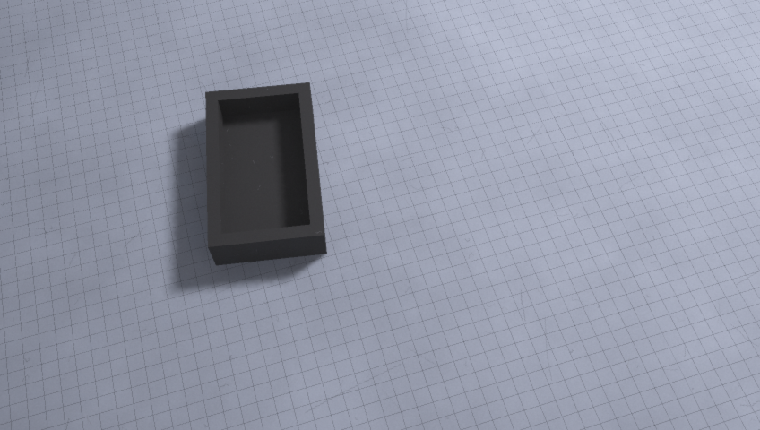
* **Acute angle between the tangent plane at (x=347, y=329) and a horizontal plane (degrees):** 0
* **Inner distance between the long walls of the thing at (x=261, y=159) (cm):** 4.5
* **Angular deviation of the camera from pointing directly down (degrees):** 28
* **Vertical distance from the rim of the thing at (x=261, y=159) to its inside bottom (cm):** 1.5
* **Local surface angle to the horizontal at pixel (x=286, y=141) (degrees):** 0
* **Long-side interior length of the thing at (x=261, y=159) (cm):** 8.3
